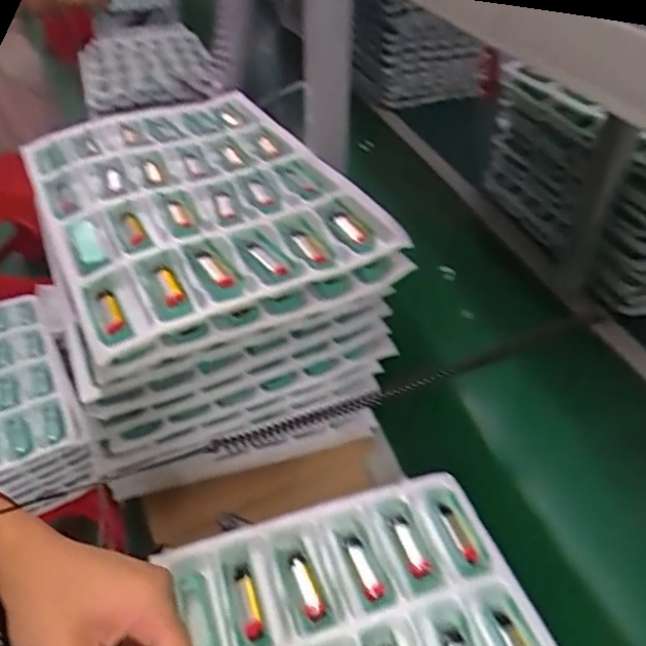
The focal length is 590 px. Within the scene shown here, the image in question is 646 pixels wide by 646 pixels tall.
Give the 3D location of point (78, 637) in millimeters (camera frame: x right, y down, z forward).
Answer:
(-123, 158, 293)

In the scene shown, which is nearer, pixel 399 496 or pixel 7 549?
pixel 7 549

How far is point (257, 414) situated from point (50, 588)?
338 mm

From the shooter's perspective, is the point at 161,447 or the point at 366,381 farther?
the point at 366,381

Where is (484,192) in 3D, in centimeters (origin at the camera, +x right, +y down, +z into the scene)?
(32.3, -26.2, 117.1)

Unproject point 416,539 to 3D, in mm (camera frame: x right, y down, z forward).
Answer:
(93, 214, 577)

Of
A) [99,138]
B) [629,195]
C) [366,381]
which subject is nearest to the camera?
[366,381]

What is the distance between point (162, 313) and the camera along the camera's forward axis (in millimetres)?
516

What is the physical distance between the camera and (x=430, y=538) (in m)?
0.576

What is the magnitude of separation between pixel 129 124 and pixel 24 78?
1105 millimetres

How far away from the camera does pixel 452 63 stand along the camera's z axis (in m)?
1.293

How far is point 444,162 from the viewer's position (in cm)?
123.4

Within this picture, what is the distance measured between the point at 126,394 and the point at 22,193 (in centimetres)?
157.5

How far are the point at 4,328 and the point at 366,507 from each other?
33.56 inches

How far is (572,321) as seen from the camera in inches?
38.41

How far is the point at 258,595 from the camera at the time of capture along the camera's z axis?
528 mm

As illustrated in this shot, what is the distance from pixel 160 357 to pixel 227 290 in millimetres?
83

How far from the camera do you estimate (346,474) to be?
0.751 meters

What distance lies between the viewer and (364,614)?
1.689 ft

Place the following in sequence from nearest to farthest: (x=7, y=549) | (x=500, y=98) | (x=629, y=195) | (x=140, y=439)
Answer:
(x=7, y=549), (x=140, y=439), (x=629, y=195), (x=500, y=98)

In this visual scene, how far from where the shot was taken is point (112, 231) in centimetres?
59.8

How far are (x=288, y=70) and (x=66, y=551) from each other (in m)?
1.770
